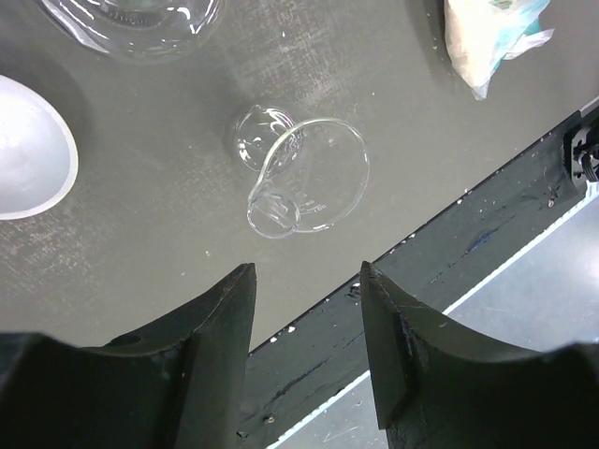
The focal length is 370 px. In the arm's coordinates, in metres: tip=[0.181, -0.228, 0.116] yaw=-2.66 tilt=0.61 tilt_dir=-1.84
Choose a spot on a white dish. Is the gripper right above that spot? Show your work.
White dish: at (38, 149)
Where the gripper would land: (238, 192)
Error right in the picture ≈ -0.096 m
Error up in the picture ≈ 0.043 m
Picture right, in the arm's axes = (cos(yaw), sin(yaw)) = (cos(-2.66), sin(-2.66)) = (-0.886, -0.463)
Picture up, in the arm's axes = (-sin(yaw), cos(yaw)) = (0.463, -0.886)
Move = error right × picture right + error up × picture up = -0.096 × (-0.886, -0.463) + 0.043 × (0.463, -0.886) = (0.105, 0.006) m
Goal = tip + move = (0.181, -0.228) + (0.105, 0.006) = (0.286, -0.222) m
Length of the move = √(0.105² + 0.006²) = 0.105 m
Lined up (within 0.02 m)? 0.105 ≥ 0.02, so no
